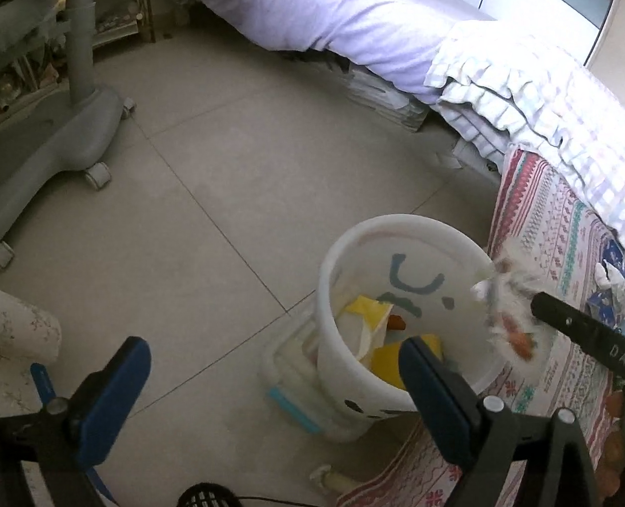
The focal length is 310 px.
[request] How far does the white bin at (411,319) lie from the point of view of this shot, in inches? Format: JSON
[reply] {"estimate_in": 15.4}
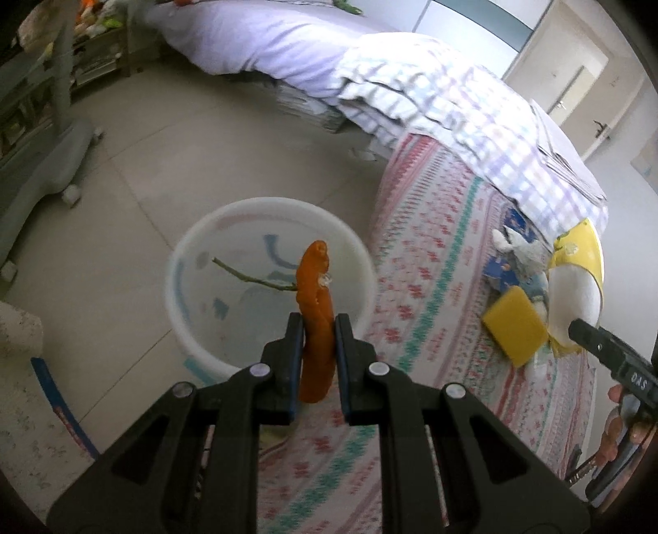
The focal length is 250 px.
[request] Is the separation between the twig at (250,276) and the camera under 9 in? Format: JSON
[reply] {"estimate": false}
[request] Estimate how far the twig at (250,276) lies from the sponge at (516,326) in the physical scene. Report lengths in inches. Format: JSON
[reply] {"estimate_in": 13.3}
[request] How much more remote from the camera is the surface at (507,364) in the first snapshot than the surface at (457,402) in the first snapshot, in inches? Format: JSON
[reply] {"estimate_in": 5.7}
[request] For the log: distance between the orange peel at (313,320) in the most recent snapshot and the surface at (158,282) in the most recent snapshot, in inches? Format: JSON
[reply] {"estimate_in": 18.8}
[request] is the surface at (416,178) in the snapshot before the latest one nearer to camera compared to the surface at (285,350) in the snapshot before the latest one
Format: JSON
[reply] {"estimate": false}
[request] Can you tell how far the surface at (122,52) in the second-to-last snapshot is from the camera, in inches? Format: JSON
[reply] {"estimate_in": 37.2}
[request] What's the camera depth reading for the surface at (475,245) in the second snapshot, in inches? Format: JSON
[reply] {"estimate_in": 12.0}
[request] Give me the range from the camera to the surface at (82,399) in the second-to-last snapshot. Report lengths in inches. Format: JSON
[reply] {"estimate_in": 2.3}
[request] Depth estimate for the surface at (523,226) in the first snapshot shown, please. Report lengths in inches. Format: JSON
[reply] {"estimate_in": 12.3}
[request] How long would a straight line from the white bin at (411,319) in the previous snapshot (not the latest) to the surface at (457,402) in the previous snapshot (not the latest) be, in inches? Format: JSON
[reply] {"estimate_in": 13.2}
